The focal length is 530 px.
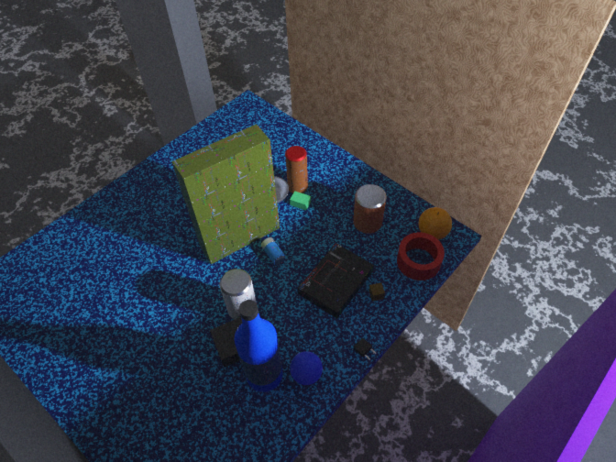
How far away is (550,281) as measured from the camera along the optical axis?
86.85 inches

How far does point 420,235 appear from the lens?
1246 millimetres

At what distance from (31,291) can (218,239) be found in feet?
1.468

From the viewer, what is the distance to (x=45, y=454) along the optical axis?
2.428 ft

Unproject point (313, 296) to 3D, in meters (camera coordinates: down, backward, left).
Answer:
(0.147, -1.178, -0.012)

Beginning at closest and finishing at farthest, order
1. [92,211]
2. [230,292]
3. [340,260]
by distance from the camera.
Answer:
1. [230,292]
2. [340,260]
3. [92,211]

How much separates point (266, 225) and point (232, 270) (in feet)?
0.673

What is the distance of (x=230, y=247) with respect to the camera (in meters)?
1.265

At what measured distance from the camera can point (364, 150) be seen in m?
1.754

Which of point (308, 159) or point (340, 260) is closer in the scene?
point (340, 260)

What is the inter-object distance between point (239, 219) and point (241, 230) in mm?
42

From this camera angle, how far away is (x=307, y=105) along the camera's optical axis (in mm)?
1819

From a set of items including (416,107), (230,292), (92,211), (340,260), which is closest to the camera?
(230,292)

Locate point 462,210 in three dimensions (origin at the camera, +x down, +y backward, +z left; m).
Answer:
(-0.063, -1.596, -0.475)

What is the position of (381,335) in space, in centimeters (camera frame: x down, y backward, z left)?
(22.9, -115.1, -16.3)

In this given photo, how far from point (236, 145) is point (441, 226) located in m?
0.520

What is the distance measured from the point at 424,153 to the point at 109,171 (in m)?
1.703

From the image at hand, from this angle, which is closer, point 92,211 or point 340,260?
point 340,260

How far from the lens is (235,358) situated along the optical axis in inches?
43.60

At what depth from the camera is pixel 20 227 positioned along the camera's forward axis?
2.436 meters

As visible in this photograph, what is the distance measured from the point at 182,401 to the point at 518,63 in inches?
40.27

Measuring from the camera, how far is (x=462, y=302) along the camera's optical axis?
1.918 m

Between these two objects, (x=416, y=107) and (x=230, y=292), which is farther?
(x=416, y=107)
